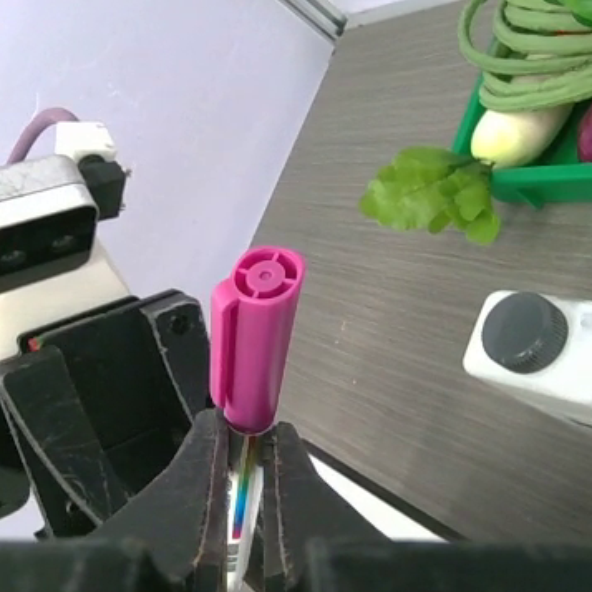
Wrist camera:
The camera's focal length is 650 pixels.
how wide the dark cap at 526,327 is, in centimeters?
3.5 centimeters, roughly.
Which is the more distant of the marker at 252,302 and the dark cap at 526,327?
The more distant is the dark cap.
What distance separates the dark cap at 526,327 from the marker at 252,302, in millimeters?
214 millimeters or so.
